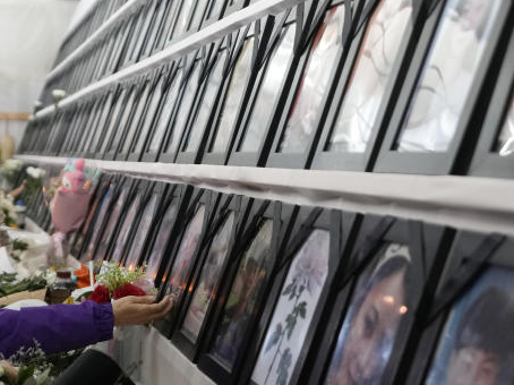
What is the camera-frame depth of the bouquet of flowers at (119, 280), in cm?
284.8
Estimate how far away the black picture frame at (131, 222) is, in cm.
371.5
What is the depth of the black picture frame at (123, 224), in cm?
396.5
